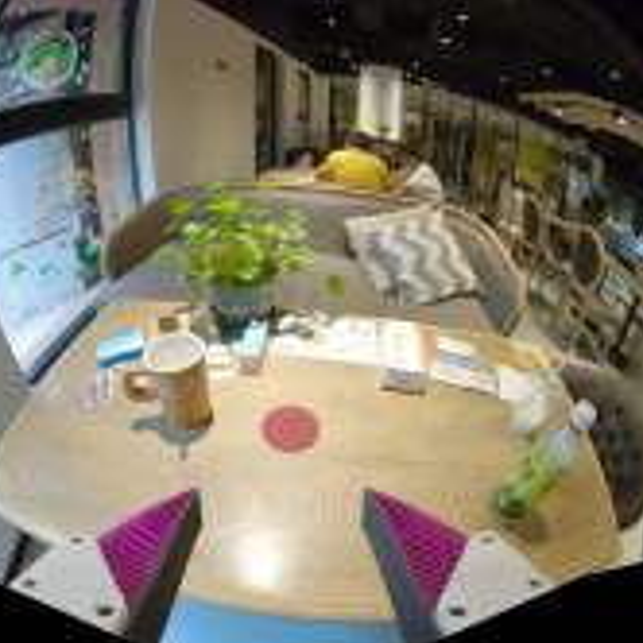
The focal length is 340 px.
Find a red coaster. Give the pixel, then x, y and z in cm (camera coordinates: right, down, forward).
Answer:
(292, 428), at (-4.4, 16.4, 50.4)

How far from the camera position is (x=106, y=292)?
45.94 inches

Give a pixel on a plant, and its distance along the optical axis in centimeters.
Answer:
(238, 245), 60.1 centimeters

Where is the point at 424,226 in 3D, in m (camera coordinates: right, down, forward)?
(0.456, -0.426, 1.410)

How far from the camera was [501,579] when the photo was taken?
0.205ft

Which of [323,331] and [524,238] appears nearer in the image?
[323,331]

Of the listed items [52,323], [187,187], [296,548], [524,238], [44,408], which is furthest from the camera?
[524,238]

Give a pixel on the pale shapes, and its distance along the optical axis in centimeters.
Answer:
[532,404], 49.8 centimeters

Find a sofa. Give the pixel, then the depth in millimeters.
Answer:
[431,265], 1352 millimeters

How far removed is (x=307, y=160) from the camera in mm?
3586

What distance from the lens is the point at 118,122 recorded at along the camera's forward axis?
1317 millimetres

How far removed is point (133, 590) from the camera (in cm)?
5.6

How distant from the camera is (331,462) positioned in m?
0.457

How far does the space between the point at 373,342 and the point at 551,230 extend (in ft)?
11.996

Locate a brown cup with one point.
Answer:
(180, 381)

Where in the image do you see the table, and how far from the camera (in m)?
[83, 459], 0.394 m

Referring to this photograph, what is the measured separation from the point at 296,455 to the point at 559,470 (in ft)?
1.218

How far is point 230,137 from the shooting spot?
2.590m

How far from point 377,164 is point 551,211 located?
4.340 metres

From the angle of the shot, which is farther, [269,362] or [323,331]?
[323,331]

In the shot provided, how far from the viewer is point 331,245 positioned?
162.4 centimetres

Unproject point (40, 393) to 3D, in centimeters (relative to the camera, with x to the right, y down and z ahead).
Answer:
(-55.5, 12.4, 48.8)

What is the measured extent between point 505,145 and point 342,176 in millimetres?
5004
